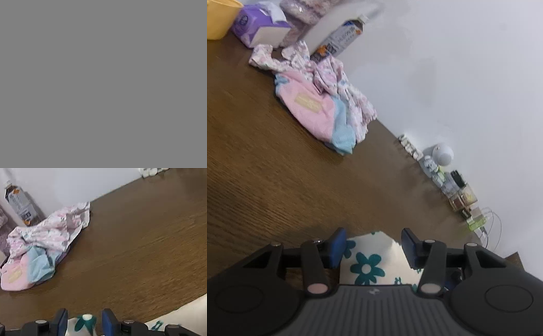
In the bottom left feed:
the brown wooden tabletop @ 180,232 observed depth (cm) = 28
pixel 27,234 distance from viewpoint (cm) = 46
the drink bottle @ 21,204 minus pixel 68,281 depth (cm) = 28
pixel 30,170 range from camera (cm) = 61
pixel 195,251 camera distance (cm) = 24
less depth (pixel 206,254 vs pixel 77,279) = pixel 206,254
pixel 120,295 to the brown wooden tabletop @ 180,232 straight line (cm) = 13
